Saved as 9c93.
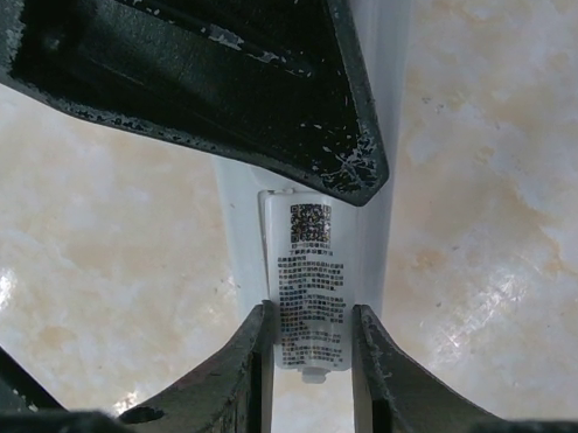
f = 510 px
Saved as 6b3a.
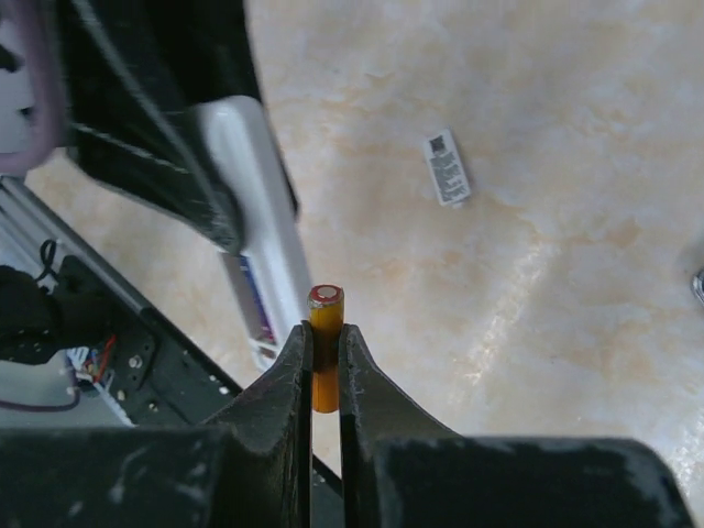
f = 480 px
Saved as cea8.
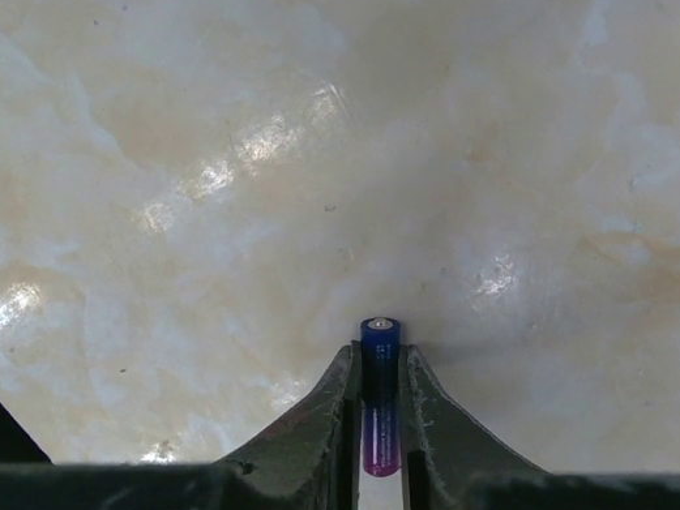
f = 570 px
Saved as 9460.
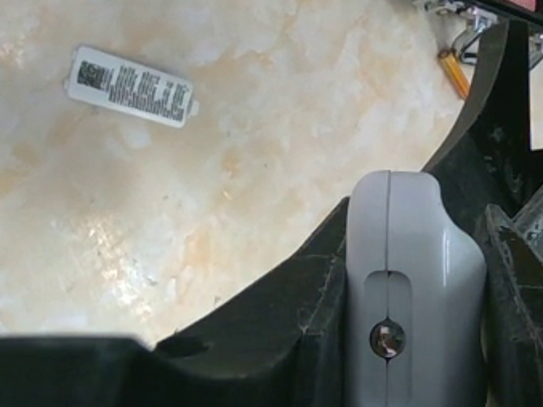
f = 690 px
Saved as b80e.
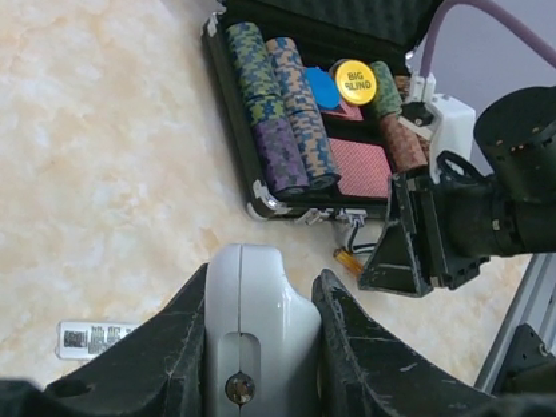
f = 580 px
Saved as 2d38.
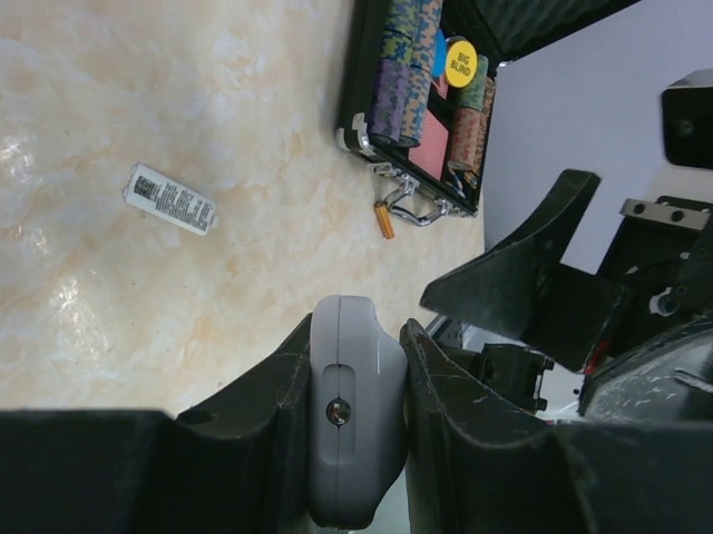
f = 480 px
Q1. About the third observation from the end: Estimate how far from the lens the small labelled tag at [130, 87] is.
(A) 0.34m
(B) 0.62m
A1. A

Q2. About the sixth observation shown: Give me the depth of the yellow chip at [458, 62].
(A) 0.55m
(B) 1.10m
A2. A

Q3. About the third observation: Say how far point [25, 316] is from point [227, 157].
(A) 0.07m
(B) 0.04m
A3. A

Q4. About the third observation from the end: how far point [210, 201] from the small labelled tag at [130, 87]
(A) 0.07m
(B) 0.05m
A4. A

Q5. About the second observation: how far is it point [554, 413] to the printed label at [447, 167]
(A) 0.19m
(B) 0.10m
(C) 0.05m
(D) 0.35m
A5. A

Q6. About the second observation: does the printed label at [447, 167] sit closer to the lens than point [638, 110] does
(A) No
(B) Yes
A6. A

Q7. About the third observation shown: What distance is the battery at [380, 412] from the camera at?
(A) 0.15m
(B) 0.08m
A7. A

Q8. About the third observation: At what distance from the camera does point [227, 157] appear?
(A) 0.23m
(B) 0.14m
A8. B

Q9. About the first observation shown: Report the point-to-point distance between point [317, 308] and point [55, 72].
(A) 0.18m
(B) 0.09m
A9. B

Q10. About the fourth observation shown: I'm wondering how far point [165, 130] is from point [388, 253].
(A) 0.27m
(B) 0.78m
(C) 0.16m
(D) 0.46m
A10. A

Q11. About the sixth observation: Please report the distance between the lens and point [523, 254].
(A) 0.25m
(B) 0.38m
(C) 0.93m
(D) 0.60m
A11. A

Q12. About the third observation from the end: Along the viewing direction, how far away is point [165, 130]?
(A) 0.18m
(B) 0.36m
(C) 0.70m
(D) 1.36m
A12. B

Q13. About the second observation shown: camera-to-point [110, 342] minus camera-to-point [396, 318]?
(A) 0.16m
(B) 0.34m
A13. A

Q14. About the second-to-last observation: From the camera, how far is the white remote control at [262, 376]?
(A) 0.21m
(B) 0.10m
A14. B

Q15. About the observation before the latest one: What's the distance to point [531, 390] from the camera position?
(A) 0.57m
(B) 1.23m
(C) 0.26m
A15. A

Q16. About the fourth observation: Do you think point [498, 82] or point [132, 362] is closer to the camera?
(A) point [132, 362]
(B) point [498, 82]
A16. A

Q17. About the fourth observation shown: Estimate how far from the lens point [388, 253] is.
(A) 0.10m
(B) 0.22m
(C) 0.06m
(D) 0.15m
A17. A

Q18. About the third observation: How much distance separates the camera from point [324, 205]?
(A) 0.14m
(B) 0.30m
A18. A

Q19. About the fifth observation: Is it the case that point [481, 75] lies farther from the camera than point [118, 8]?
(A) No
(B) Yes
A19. B

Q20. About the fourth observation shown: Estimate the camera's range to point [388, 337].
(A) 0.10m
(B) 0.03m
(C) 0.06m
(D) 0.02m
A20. A

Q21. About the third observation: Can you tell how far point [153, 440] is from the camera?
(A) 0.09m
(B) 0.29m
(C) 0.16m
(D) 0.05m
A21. C

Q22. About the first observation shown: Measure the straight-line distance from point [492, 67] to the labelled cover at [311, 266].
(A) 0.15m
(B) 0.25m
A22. A

